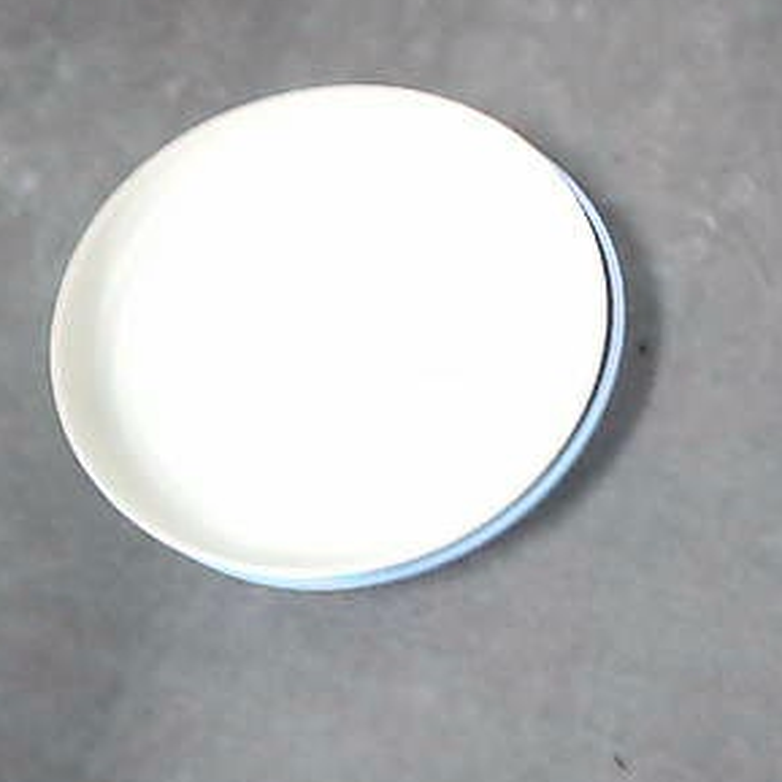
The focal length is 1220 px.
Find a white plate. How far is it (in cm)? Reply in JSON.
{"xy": [336, 326], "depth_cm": 46.7}
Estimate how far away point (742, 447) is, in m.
0.414
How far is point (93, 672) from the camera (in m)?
0.434
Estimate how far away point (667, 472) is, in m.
0.417
